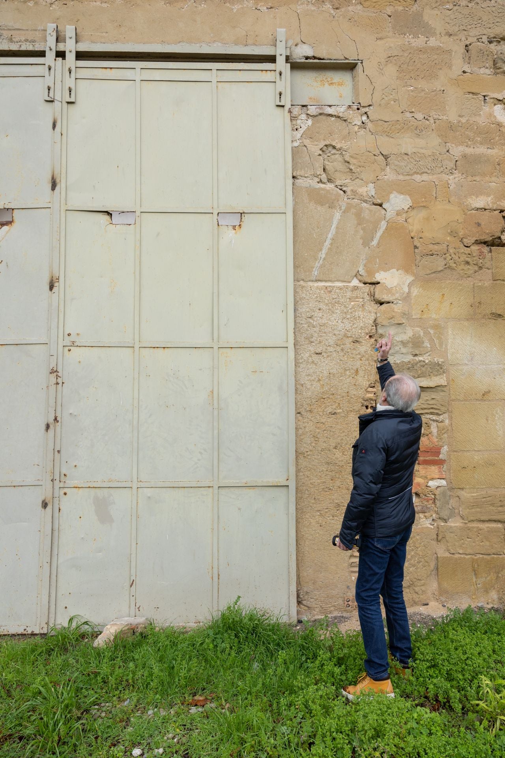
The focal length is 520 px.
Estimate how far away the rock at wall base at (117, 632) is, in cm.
316.0
